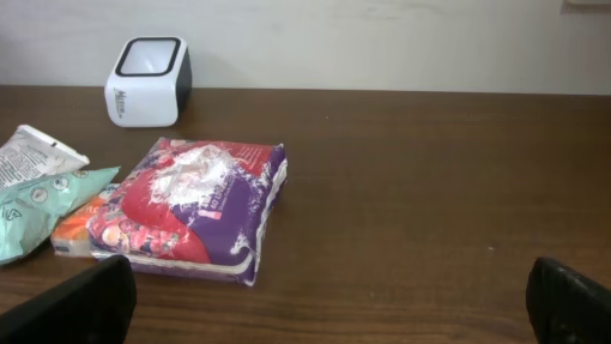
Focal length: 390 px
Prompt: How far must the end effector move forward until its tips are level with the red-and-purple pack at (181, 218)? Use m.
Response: 0.153 m

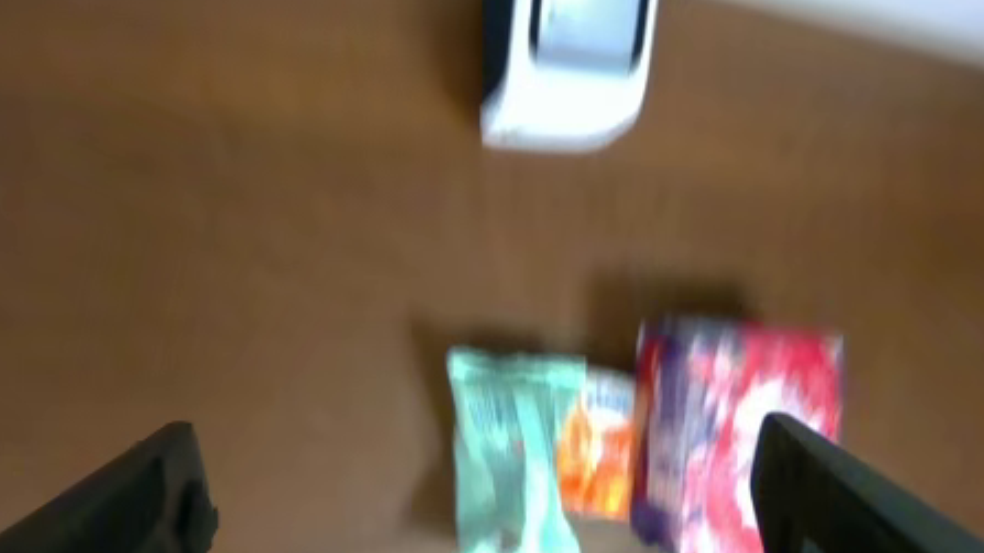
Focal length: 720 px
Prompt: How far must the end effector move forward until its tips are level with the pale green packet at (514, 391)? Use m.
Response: 0.228 m

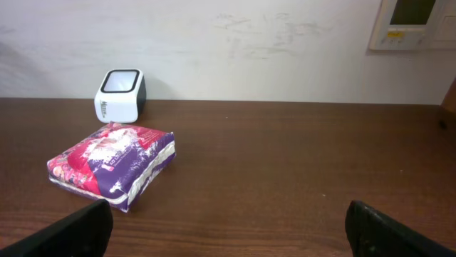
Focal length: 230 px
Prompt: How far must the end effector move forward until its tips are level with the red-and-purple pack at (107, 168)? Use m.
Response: 0.168 m

